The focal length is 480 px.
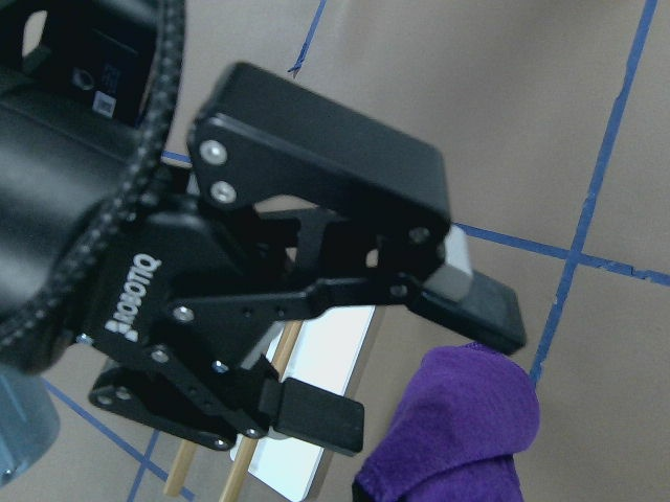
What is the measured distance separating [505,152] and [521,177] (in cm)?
3.4

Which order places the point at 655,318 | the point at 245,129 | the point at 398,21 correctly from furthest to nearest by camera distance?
the point at 398,21
the point at 655,318
the point at 245,129

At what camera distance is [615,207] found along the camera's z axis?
0.44m

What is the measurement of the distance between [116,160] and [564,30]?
0.52 m

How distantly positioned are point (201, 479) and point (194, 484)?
13mm

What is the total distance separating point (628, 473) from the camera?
15.44 inches

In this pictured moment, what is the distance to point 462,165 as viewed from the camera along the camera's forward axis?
1.714 feet

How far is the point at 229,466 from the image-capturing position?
0.57 metres

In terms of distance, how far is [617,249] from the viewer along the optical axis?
43.5 cm

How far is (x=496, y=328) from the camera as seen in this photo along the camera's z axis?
0.15 meters

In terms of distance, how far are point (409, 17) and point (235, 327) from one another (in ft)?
1.83

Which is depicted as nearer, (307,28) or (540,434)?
(540,434)

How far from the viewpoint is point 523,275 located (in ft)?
1.53

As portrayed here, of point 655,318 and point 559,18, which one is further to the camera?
point 559,18

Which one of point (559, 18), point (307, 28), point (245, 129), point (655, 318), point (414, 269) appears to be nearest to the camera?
point (245, 129)

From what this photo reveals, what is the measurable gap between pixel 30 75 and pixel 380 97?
48.8 cm

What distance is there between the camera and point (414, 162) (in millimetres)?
132

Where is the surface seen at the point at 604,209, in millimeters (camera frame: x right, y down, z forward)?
(248, -37, 447)

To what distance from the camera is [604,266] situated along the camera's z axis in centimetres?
43.6

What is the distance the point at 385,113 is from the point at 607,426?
0.40 meters

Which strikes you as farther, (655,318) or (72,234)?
(655,318)

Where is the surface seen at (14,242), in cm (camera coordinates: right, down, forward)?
(-8.0, -0.2, 11.9)

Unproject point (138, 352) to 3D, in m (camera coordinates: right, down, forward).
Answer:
(-0.067, 0.035, 0.163)
